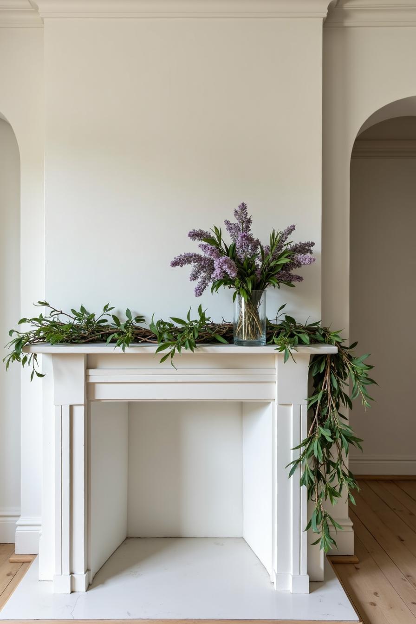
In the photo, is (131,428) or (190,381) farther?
(131,428)

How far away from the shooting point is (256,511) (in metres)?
2.06

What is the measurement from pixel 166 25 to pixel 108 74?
34 centimetres

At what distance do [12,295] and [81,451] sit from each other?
107cm

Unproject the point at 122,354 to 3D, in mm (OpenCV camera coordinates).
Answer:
(-342, 170, 1814)

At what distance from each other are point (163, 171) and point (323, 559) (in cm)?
183

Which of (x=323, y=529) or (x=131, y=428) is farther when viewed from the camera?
(x=131, y=428)

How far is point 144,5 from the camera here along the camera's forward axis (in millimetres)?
2025

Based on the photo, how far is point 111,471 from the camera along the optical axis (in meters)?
2.03

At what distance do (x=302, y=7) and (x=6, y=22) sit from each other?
4.54 feet

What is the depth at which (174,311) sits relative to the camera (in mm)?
2055

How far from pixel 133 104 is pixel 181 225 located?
592 millimetres

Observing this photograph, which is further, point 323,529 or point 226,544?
point 226,544

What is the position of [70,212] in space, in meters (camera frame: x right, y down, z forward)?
(-0.62, -0.45, 2.05)

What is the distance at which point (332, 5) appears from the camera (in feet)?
6.77

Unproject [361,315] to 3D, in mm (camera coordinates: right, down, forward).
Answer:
(1092, 21, 3211)

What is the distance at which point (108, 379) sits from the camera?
183cm

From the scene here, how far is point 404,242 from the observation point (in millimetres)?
3205

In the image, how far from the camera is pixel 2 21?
214 cm

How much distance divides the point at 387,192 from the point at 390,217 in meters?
0.18

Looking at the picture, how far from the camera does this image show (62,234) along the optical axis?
6.72ft
